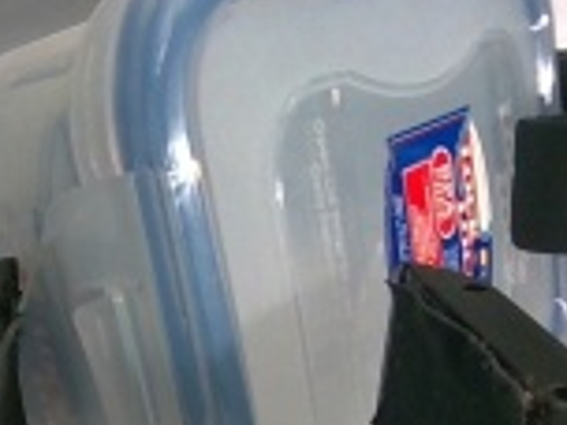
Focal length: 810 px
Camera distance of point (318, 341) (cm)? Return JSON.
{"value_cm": 10.2}

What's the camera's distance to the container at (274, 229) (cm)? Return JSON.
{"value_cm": 9.5}

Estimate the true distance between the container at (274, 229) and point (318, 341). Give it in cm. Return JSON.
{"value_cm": 1.7}

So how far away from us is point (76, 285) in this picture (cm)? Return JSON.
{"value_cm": 8.7}

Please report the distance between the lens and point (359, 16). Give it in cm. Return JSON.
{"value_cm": 11.1}

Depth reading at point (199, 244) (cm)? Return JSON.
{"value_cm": 8.2}

